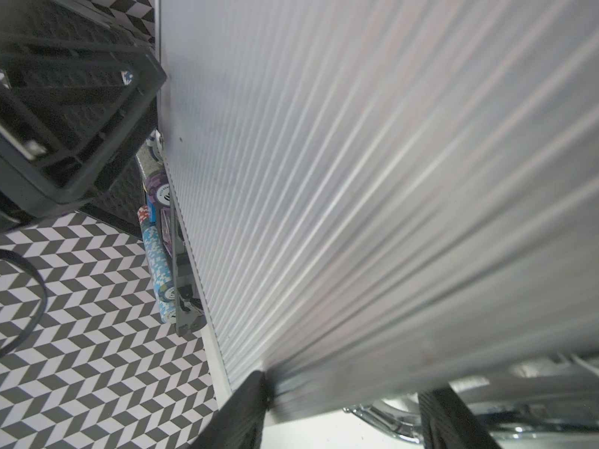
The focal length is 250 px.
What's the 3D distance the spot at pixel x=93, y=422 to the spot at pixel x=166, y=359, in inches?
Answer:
roughly 5.6 inches
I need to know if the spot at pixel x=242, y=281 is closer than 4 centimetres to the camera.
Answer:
no
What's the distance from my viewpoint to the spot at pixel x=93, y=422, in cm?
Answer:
roughly 50.3 centimetres
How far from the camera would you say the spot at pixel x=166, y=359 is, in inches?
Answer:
roughly 23.7 inches
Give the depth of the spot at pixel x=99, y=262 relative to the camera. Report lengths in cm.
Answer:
roughly 62.0 centimetres
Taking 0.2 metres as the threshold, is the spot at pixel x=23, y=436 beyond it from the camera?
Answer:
yes
